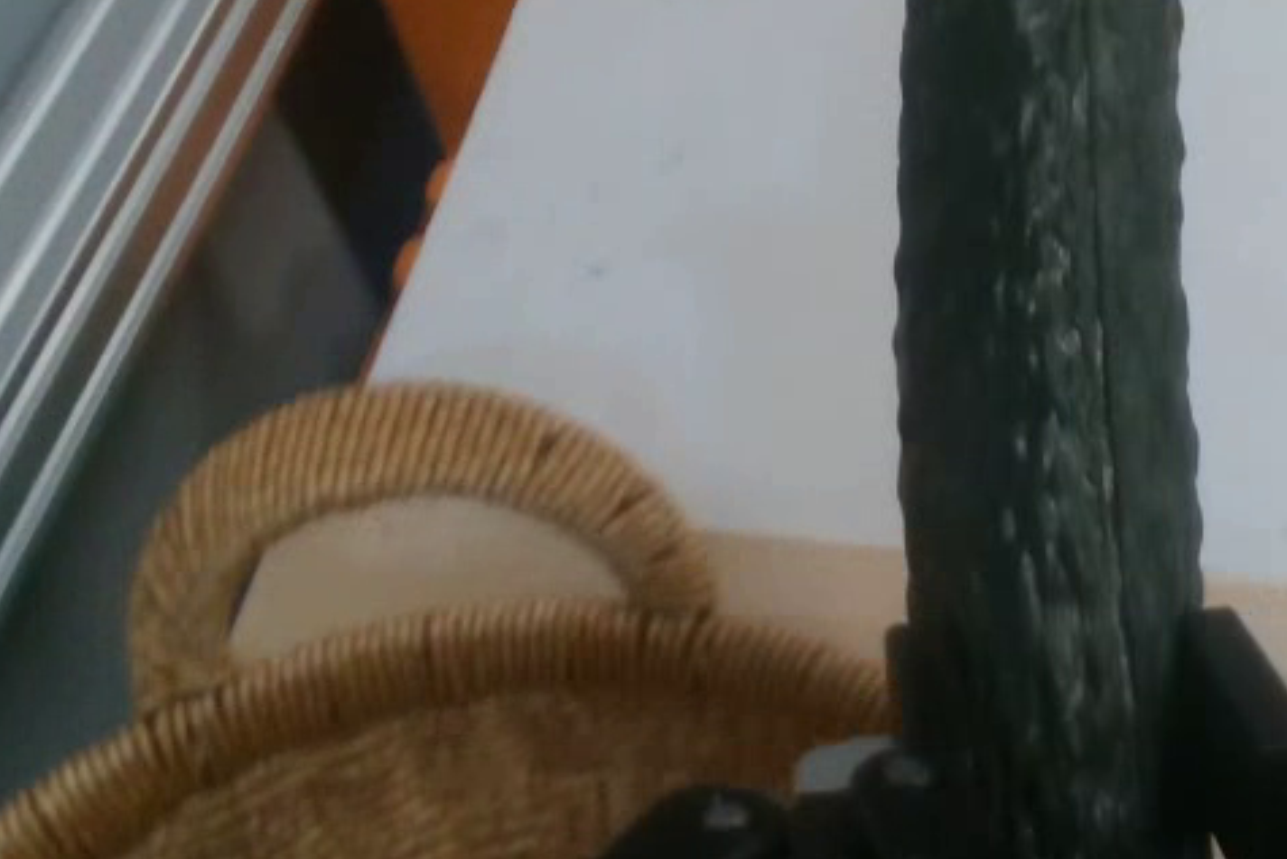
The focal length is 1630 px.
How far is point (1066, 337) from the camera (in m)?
0.159
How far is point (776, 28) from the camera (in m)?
0.536
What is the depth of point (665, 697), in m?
0.319
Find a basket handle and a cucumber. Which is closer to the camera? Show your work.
Basket handle: pixel (405, 483), depth ≈ 28.9 cm
Cucumber: pixel (1044, 361), depth ≈ 15.7 cm
Depths: 15.7 < 28.9
Closer to the camera: cucumber
